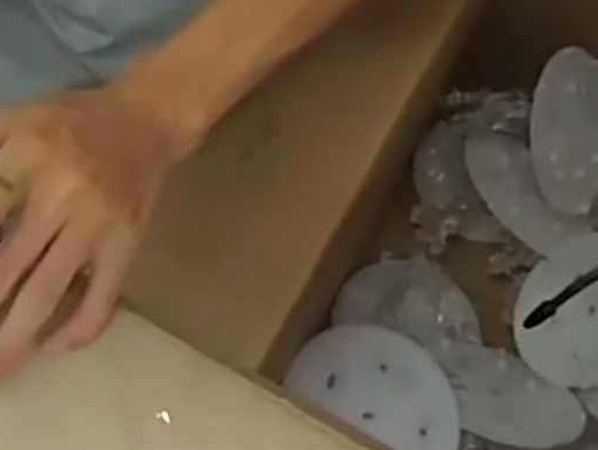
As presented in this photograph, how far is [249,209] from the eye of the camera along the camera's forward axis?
0.597 meters

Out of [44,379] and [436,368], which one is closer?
[44,379]

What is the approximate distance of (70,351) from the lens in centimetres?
38.3

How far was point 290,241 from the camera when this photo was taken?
58.1cm

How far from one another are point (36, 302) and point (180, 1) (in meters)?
0.265

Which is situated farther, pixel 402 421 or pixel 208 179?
pixel 402 421

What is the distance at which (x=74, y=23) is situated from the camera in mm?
552

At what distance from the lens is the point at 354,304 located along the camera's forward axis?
82.5cm

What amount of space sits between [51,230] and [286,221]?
0.244 meters

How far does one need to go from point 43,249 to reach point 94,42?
23.5 centimetres

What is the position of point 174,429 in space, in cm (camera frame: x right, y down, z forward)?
(-5.3, 8.6, 38.5)

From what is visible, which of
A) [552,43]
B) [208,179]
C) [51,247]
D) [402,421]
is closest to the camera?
[51,247]

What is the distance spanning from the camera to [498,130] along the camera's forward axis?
2.414ft

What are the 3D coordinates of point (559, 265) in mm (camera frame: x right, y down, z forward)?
(199, 30, 735)

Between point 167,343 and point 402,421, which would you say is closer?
point 167,343

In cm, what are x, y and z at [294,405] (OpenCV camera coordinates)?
(-0.3, 7.6, 39.2)

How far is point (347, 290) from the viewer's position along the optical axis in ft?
2.752

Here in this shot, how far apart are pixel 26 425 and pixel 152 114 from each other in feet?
0.491

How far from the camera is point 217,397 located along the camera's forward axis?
1.281 ft

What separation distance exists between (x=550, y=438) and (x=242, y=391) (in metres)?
0.381

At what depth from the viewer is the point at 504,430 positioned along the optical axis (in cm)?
70.1

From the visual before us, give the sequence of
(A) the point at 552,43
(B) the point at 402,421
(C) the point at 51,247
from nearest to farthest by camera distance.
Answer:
(C) the point at 51,247 → (B) the point at 402,421 → (A) the point at 552,43

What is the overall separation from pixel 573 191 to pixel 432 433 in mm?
222
